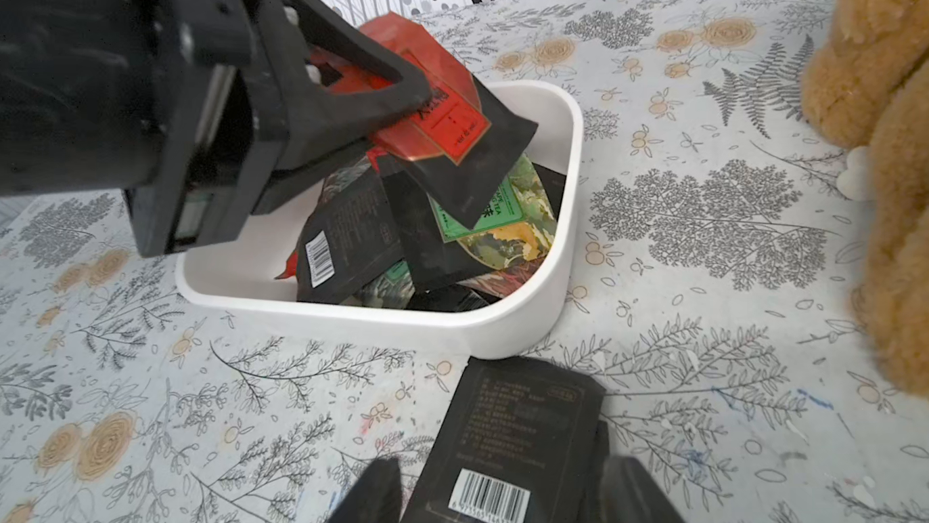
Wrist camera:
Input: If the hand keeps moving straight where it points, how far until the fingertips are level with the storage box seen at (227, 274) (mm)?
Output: 186mm
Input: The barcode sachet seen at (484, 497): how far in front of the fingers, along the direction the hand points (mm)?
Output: 68mm
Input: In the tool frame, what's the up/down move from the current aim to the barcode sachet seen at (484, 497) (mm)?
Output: 105mm down
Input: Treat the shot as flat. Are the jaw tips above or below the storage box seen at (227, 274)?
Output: below
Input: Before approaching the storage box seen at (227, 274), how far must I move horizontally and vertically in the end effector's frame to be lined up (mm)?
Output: 181mm to the left, 72mm down
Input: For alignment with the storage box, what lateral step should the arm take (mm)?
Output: 181mm to the left
